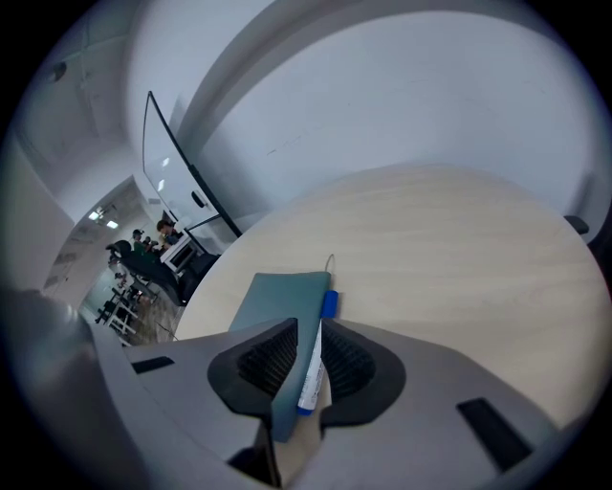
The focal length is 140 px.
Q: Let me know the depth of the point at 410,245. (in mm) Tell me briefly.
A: The point at 410,245 sits 212 millimeters from the camera.
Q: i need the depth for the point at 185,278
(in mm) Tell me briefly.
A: The point at 185,278 sits 1288 millimeters from the camera.
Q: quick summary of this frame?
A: A fisheye view from a gripper over a light wood table, with a dark green notebook-like item and a blue-and-white marker near the jaws.
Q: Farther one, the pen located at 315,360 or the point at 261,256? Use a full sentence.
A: For the pen located at 315,360 versus the point at 261,256, the deeper object is the point at 261,256.
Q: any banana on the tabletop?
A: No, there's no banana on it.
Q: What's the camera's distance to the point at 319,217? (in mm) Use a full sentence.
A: Relative to the camera, the point at 319,217 sits at a depth of 426 millimeters.
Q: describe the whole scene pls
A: Gripper jaws are in the foreground over a pale wooden tabletop, where a flat green item and a blue-capped white marker lie. A whiteboard stands behind the table on the left, against light-coloured walls. Further back on the left there are people, chairs and desks in what looks like an office or lab.
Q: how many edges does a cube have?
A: 12 edges
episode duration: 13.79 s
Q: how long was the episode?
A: 13.79 s
